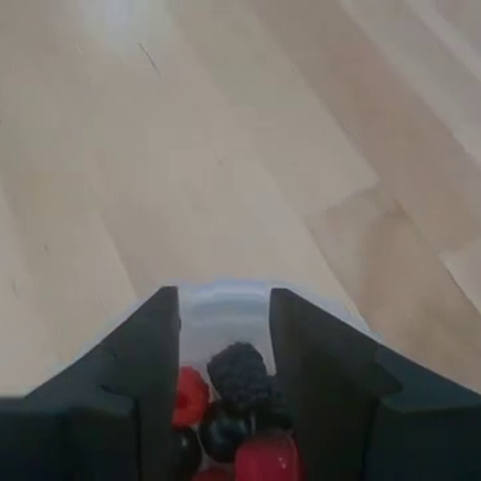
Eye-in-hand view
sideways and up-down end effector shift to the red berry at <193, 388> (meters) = 0.010 left, 0.061 down
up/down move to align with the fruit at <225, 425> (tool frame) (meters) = 0.071 down
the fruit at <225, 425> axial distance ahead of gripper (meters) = 0.035
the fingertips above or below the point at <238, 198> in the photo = below
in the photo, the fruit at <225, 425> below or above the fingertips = below
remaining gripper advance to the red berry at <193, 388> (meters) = 0.045
